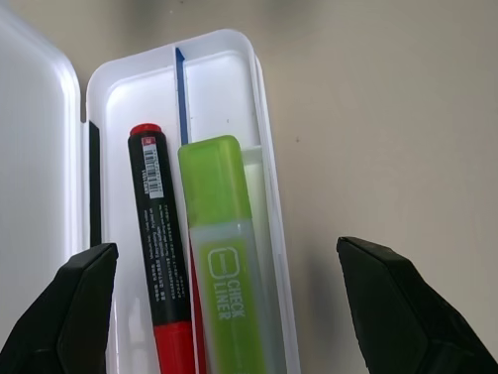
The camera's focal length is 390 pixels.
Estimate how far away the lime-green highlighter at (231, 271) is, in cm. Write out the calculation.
Real size ≈ 2.4 cm
Opposite edges: (197, 277), (258, 268)
Size in pixels = sqrt((258 - 197)^2 + (277 - 268)^2) = 62 px
Distance from the camera = focal length * real size / size in pixels = 390 * 2.4 / 62 = 15.1 cm
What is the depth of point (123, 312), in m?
0.177
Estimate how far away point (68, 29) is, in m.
0.227
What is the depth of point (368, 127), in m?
0.169
